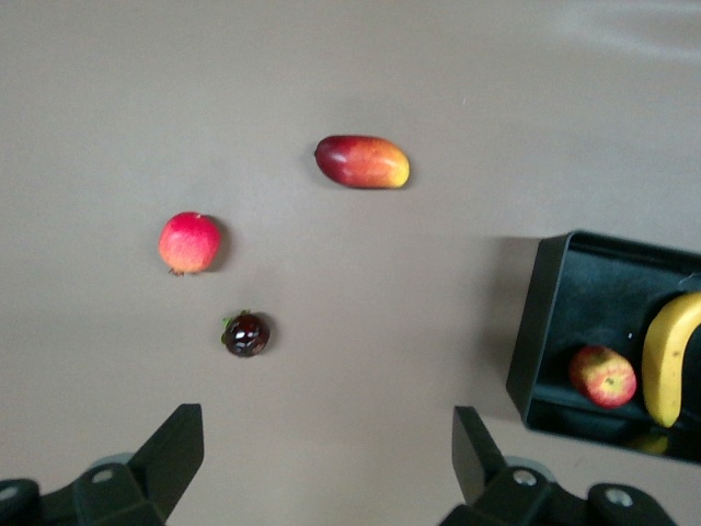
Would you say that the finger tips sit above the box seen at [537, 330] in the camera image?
No.
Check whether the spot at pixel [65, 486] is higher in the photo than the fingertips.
No.
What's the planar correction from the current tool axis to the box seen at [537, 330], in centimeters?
Right: 23.4 centimeters, down: 4.5 centimeters.
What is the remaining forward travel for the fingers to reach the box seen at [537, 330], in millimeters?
351 millimeters.
